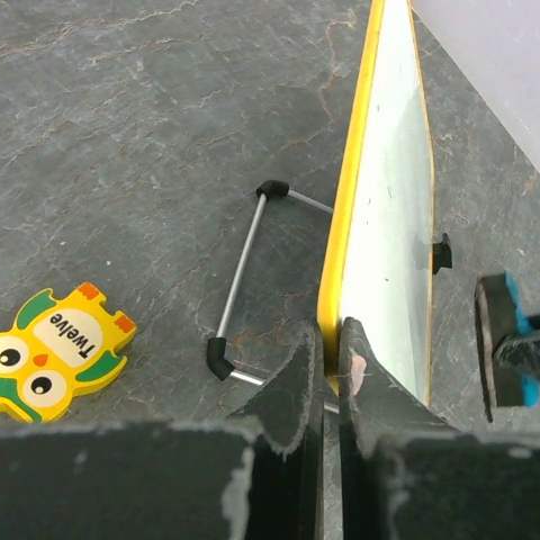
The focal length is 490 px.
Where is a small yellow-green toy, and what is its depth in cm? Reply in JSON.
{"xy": [46, 362], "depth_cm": 22.6}
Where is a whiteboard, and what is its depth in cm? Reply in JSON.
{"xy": [377, 264], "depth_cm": 19.1}
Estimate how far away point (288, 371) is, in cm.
10.3
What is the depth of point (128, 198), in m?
0.30
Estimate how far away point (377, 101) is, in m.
0.21
